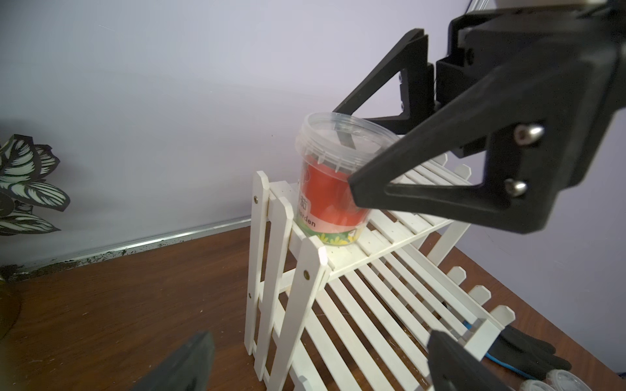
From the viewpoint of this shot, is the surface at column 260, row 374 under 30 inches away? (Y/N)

Y

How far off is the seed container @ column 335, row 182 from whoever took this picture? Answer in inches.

Depth: 4.8 inches.

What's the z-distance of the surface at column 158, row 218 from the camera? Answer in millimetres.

Maybe 487 millimetres.

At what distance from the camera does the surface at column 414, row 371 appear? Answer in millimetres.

About 374 millimetres.

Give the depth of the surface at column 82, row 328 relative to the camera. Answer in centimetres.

32.1 centimetres from the camera.

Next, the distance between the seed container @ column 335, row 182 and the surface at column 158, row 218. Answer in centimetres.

The distance is about 51.0 centimetres.

